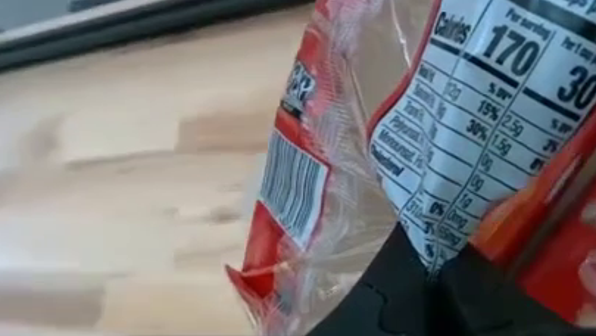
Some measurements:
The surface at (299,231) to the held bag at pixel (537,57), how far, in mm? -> 112 mm
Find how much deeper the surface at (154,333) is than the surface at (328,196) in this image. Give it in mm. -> 139 mm
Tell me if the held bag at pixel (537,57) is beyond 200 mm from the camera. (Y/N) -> N
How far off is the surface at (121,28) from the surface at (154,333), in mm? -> 220 mm
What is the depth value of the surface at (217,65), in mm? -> 320 mm
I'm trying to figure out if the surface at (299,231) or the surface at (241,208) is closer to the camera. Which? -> the surface at (299,231)
